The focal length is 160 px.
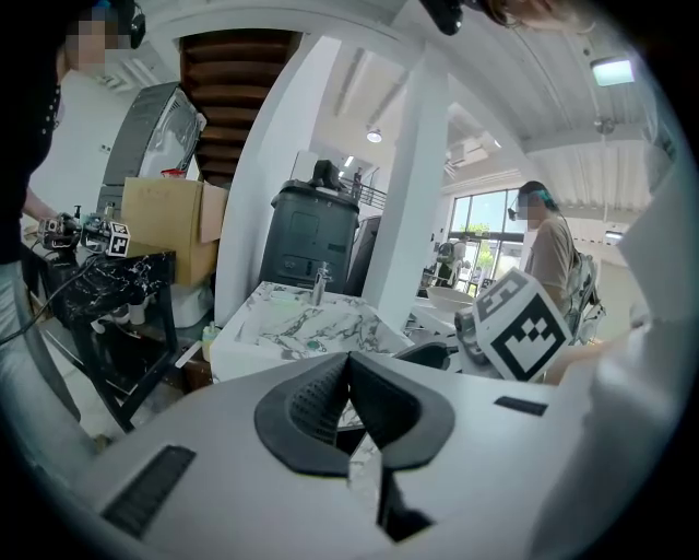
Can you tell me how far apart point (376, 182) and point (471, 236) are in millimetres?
4128

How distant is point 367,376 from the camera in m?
0.082

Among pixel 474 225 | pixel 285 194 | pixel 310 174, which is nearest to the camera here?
pixel 285 194

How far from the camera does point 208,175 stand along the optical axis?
1.898 meters

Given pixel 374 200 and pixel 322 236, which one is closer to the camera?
pixel 322 236

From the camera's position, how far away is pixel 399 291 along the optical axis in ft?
2.655

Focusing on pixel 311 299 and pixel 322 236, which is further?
pixel 322 236

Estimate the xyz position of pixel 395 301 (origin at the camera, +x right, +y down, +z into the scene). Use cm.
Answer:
(25.1, 14.3, 81.8)

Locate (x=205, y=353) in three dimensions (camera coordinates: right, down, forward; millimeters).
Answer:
(-721, 413, 641)

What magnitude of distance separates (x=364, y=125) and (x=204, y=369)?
22.580 ft

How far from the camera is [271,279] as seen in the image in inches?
36.31

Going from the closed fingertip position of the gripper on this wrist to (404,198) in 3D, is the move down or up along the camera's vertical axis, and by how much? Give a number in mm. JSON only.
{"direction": "up", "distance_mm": 416}

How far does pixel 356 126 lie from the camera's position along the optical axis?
4.467 meters

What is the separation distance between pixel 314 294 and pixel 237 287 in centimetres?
61.0

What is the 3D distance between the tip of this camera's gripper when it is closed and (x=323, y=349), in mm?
517

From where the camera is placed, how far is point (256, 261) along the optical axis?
1.235 metres

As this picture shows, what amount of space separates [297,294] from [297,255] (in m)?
0.363

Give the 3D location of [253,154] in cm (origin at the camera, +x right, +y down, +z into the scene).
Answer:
(-48.8, -62.4, 68.8)

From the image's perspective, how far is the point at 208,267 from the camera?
71.5cm

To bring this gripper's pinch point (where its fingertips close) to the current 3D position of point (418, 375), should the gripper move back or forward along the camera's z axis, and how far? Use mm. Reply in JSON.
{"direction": "back", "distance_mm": 40}

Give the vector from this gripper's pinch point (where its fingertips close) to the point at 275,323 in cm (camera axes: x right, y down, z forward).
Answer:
(-26.9, 13.0, 45.5)

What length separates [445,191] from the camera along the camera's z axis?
226.41 inches

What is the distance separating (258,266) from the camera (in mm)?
1331

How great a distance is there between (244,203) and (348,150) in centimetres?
568.0

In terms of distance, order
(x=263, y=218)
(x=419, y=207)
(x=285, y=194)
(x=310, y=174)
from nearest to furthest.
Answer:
(x=419, y=207) < (x=285, y=194) < (x=263, y=218) < (x=310, y=174)

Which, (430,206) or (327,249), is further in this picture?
(327,249)

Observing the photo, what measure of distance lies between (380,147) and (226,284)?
6327 mm
